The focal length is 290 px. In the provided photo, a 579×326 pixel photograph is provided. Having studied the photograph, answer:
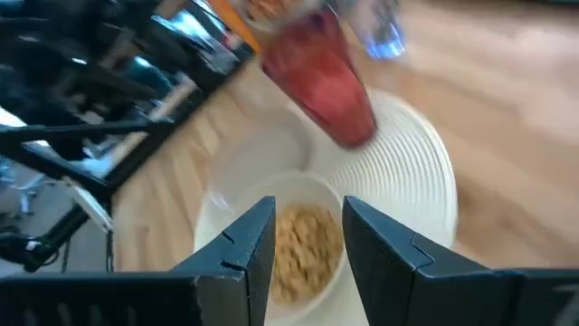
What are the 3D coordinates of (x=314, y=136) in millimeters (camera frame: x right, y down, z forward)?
(28, -40, 424)

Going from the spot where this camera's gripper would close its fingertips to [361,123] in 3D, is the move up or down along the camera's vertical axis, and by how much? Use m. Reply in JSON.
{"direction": "up", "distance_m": 0.065}

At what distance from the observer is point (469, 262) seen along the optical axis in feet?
0.20

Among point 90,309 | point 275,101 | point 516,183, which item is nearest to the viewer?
point 90,309

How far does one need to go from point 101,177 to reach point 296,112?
501 millimetres

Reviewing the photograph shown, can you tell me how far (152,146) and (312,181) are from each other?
0.53 meters

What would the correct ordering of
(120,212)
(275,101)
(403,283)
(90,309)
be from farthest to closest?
(120,212) → (275,101) → (403,283) → (90,309)

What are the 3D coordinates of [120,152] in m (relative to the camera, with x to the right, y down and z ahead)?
(-0.416, -0.026, 0.683)

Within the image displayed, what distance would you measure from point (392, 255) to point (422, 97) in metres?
0.35

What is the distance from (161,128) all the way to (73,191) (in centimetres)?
22.1

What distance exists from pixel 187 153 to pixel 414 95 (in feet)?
1.50

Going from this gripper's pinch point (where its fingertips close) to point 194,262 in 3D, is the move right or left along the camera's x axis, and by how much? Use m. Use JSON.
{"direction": "left", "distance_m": 0.031}

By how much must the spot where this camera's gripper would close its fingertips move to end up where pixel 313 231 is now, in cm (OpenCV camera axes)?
(0.9, 5.5, 20.3)

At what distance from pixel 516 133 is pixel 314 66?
0.21 m

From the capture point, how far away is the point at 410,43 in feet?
1.41

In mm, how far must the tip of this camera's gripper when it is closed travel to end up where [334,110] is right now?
222

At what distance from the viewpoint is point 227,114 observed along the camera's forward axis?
0.60m

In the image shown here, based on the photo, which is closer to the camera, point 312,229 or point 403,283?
point 403,283

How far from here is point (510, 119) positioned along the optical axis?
29.6cm

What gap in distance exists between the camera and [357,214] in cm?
9.0

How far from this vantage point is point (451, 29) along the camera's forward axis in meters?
0.40

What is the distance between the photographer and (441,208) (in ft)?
0.94

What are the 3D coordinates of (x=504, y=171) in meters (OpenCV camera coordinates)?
(0.200, 0.008, 0.274)

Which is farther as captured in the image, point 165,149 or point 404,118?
point 165,149

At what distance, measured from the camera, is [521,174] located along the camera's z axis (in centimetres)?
26.5

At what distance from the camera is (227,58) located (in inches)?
26.37

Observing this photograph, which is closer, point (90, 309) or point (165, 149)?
point (90, 309)
